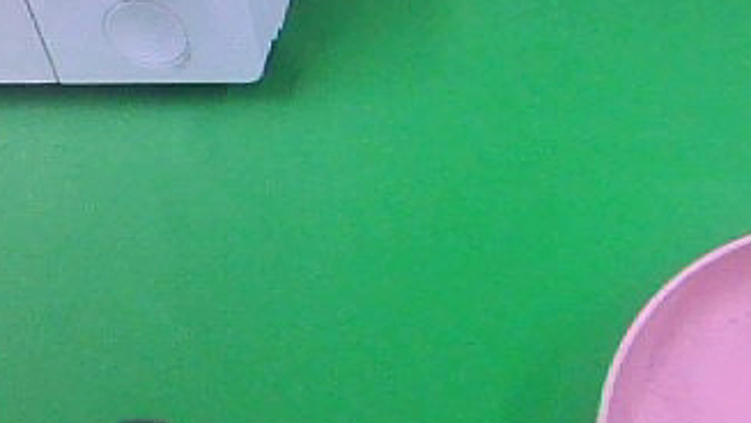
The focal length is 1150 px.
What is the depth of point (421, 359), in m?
0.43
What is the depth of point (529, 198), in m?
0.48
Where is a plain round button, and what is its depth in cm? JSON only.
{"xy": [145, 33], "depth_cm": 49.3}
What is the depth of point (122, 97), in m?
0.55
